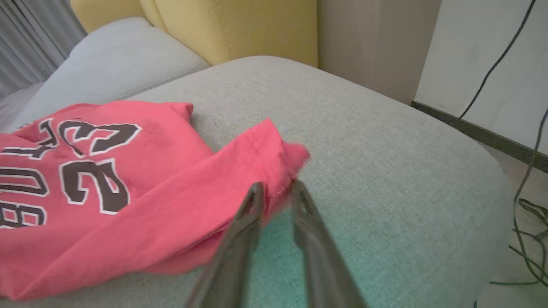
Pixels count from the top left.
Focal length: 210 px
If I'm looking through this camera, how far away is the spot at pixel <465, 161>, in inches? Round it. 7 inches
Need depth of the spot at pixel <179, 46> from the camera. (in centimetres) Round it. 71 centimetres
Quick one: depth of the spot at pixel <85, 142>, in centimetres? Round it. 19 centimetres
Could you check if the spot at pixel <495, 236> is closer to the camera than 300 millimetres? yep
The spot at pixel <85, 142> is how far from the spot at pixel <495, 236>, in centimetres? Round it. 34 centimetres
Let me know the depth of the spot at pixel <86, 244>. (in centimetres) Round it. 12 centimetres
